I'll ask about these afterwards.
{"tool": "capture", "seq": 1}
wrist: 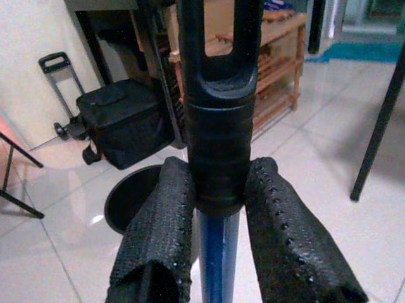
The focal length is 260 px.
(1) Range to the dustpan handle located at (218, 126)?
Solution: about 0.078 metres
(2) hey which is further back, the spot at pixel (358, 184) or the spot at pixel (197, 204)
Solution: the spot at pixel (358, 184)
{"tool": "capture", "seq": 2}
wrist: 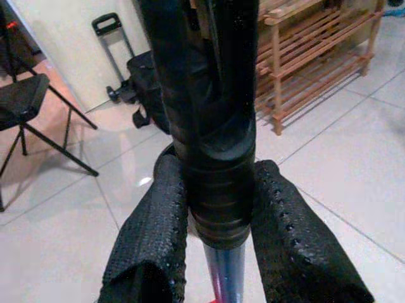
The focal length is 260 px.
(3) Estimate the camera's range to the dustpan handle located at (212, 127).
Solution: about 0.068 metres
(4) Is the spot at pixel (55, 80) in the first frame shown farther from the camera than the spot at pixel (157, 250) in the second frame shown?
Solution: yes
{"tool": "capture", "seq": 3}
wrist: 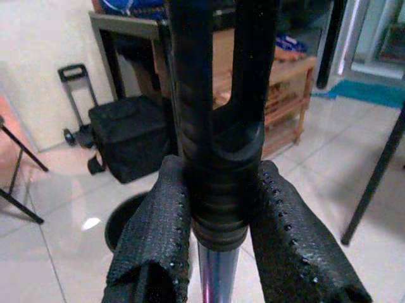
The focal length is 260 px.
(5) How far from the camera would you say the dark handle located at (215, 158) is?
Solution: about 0.068 metres
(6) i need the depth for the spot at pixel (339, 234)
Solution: about 0.901 metres
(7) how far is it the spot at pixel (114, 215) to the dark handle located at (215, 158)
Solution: about 0.767 metres
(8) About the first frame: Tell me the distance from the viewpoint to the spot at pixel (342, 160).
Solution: about 0.981 metres
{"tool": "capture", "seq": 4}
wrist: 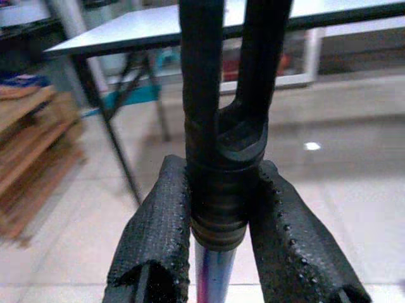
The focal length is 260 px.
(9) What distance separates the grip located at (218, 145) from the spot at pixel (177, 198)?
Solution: about 0.018 metres
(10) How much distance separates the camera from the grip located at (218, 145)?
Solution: about 0.067 metres
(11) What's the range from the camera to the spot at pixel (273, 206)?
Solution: about 0.071 metres
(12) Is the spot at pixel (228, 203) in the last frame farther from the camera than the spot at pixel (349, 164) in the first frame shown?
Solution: no
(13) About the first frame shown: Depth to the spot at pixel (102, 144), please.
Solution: about 1.125 metres
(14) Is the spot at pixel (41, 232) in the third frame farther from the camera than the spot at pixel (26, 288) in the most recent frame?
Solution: yes
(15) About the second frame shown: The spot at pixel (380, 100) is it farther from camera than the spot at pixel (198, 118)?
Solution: yes
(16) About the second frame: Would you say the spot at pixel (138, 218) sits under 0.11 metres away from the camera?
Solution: yes
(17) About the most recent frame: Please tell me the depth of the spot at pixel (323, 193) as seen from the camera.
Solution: about 1.002 metres
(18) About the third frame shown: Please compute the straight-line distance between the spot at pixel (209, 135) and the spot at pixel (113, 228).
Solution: about 0.766 metres
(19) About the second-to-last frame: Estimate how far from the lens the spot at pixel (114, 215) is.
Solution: about 0.760 metres
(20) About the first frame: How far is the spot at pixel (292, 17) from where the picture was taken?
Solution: about 1.063 metres
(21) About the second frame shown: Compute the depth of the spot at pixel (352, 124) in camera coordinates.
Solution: about 0.941 metres
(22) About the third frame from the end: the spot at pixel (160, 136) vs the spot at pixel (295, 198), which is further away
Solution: the spot at pixel (160, 136)
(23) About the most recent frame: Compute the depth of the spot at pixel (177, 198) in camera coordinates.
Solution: about 0.068 metres
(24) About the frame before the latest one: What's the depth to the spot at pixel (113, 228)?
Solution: about 0.745 metres
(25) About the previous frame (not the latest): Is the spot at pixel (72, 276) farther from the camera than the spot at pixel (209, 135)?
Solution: yes
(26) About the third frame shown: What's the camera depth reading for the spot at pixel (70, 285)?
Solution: about 0.850 metres
